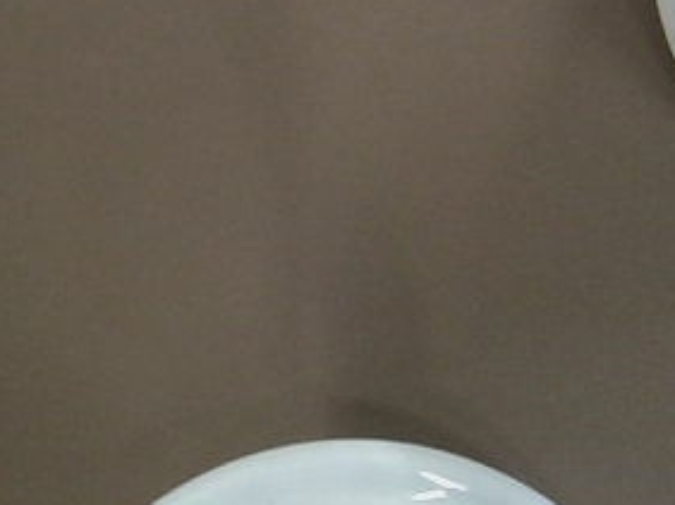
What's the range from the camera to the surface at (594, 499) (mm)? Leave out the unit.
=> 186
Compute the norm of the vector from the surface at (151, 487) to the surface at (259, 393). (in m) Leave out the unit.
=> 0.023
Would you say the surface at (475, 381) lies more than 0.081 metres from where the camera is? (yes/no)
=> Yes
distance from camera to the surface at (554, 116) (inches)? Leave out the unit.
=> 7.4
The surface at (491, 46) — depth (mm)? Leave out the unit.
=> 187
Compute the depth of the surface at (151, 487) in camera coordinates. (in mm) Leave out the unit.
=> 181
